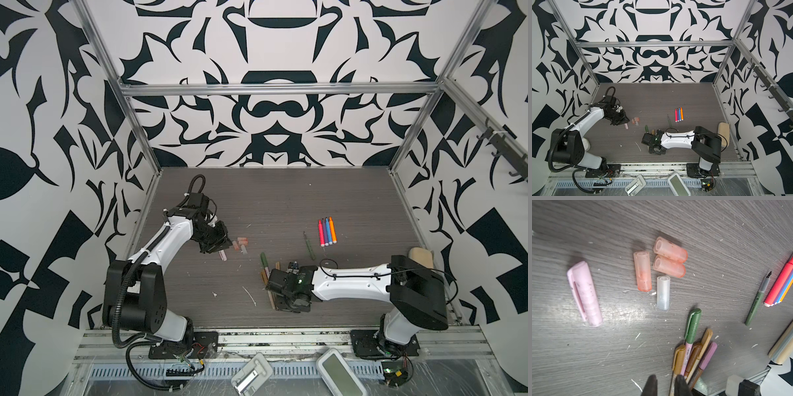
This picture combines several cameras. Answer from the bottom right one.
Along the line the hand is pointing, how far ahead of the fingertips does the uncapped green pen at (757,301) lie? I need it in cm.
Close to 22.1 centimeters.

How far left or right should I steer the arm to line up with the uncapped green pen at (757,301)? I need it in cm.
About 20.3 centimeters right, I think.

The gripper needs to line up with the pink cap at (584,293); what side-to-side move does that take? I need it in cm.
Just about 6.8 centimeters left.

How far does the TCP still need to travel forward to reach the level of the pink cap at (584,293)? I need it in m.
0.056 meters from the fingertips.

